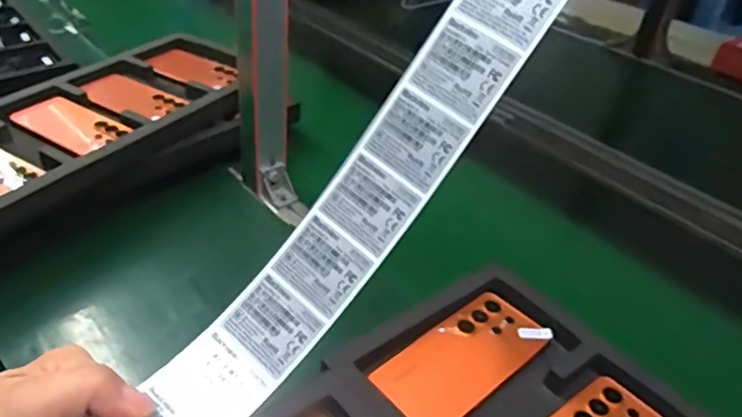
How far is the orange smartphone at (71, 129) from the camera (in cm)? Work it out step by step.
Edges: (9, 115), (132, 130)
True span across the view: about 15.6 cm
Span in the image = sqrt((132 - 9)^2 + (130 - 115)^2) = 124 px
Focal length: about 600 px
Distance = focal length * true span / span in the image = 600 * 15.6 / 124 = 75.5 cm
